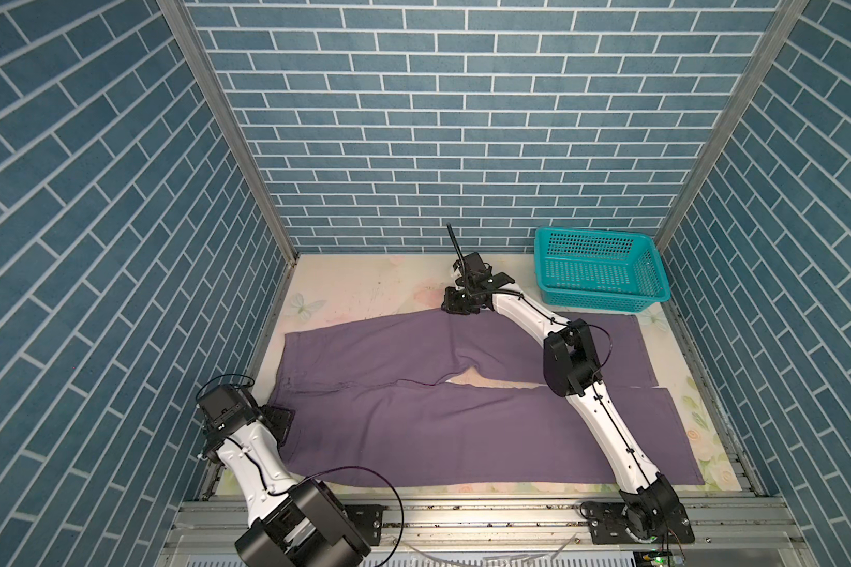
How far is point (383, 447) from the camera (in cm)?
84.4
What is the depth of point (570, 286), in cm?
116.1
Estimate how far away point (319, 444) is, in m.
0.843
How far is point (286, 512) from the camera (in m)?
0.434
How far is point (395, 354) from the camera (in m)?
0.981
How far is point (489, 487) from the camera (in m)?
0.800
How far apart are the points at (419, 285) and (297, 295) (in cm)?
36.2
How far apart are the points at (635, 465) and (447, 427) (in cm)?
39.8
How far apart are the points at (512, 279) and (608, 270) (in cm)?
49.8
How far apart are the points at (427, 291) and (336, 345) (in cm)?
29.9
